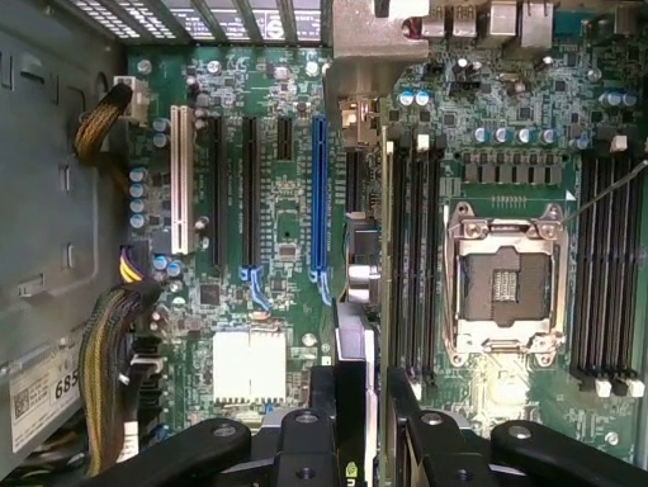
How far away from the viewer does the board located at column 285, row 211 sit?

30.2 cm

